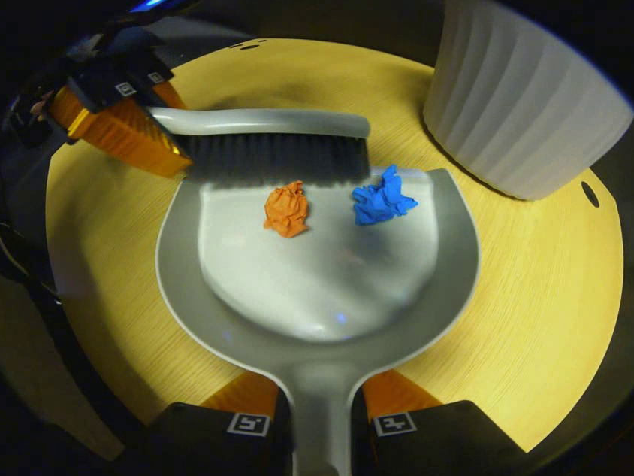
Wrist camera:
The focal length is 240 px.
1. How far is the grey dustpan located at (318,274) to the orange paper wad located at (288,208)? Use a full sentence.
The distance separating the grey dustpan and the orange paper wad is roughly 0.061 metres.
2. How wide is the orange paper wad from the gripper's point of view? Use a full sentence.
The orange paper wad is roughly 0.034 metres across.
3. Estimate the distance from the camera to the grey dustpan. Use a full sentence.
The grey dustpan is at a depth of 0.179 metres.
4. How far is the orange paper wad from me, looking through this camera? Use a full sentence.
The camera sees the orange paper wad at a depth of 0.179 metres.
